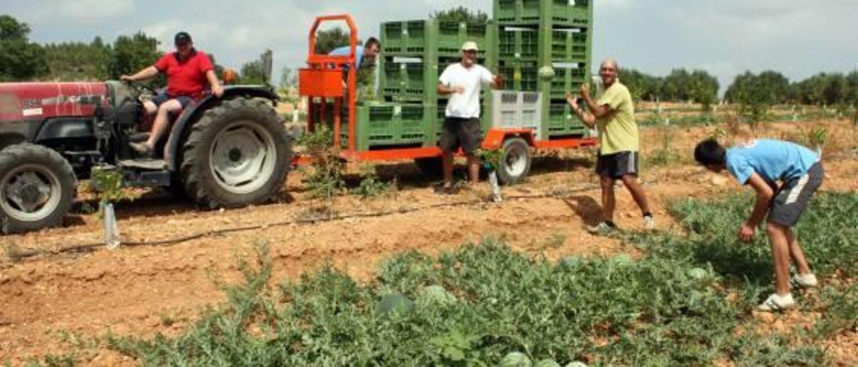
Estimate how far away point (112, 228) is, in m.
6.156
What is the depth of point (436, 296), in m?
5.254
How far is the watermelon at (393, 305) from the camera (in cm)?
506.6
